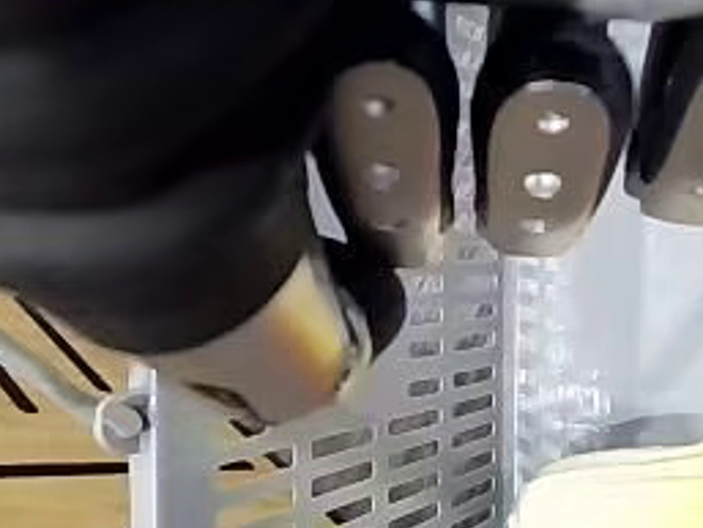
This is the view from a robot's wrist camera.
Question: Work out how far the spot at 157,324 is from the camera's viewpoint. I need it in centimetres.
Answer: About 8.4 cm.

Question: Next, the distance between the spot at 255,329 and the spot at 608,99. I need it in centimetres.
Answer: About 4.4 cm.

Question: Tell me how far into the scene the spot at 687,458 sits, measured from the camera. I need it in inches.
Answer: About 11.9 in.

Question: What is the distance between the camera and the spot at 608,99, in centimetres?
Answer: About 8.1 cm.

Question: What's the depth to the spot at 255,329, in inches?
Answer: About 3.6 in.

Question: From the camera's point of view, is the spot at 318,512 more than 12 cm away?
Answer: Yes.

